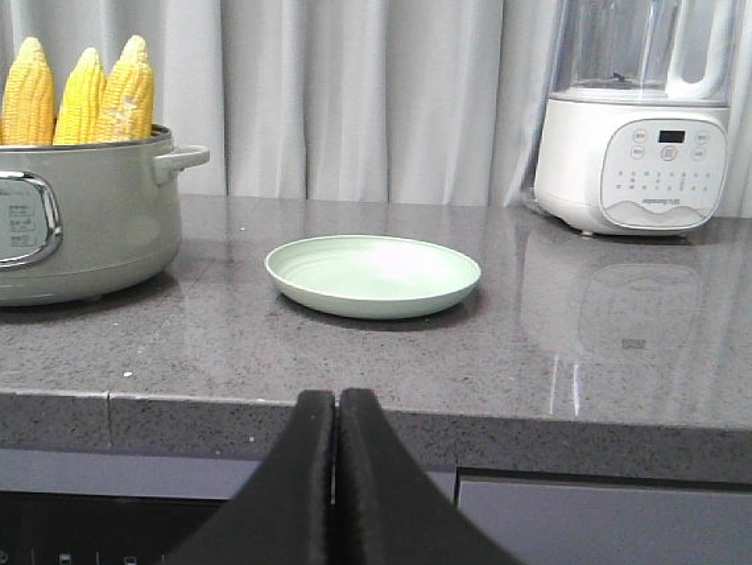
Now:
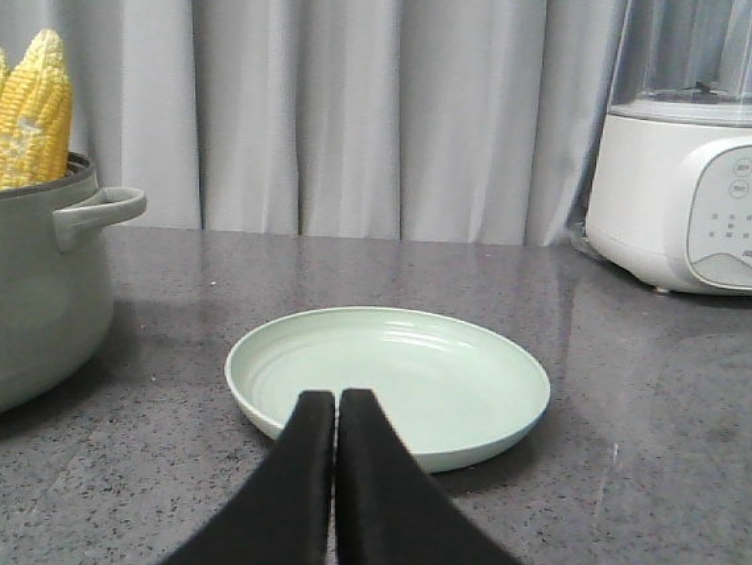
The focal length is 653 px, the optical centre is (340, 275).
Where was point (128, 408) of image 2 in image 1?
[199, 292]
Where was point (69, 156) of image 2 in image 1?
[151, 125]
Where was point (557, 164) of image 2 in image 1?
[513, 140]
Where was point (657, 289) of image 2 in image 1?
[583, 233]
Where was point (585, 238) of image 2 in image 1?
[534, 199]
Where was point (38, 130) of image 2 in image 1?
[134, 105]
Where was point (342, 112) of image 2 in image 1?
[340, 100]
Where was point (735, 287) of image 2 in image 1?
[637, 226]
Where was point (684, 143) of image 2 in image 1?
[600, 118]
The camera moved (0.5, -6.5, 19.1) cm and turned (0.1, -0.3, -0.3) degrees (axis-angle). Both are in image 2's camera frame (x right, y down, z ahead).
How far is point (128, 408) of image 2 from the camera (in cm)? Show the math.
In image 1: (199, 292)
Lens distortion: small
Corrected for the turn = (199, 292) rotated by (-0.1, 0.3, 0.3) degrees = (202, 292)
Shift in y = 292 − 408 = -116 px
Pixels from centre = 292 − 275 = 17 px
Depth = (focal length × move down − pixels from centre × move ahead) / shift = (653 × (-6.5) − 17 × 19.1) / (-116) = (-4244.5 − 324.7) / (-116) = -4569.2 / (-116) = 39.4 cm
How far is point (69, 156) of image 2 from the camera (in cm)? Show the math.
In image 1: (151, 125)
Lens distortion: small
Corrected for the turn = (151, 125) rotated by (-0.1, 0.3, 0.3) degrees = (156, 125)
Shift in x = 156 − 69 = 87 px
Pixels from centre = 156 − 340 = -184 px
Depth = (focal length × move right − pixels from centre × move ahead) / shift = (653 × 0.5 − (-184) × 19.1) / 87 = (326.5 − (-3514.4)) / 87 = 3840.9 / 87 = 44.1 cm
